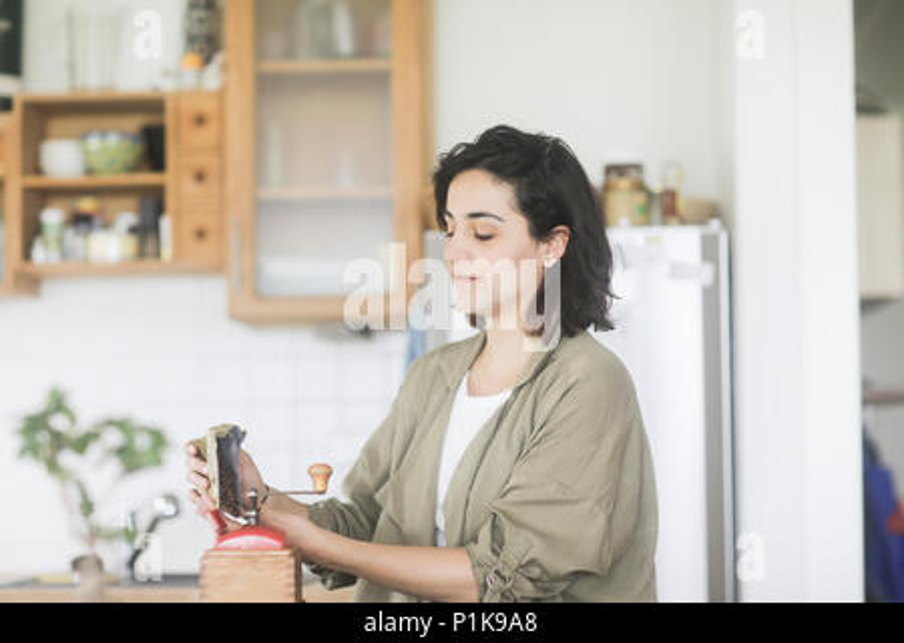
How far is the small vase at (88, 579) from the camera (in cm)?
263.7
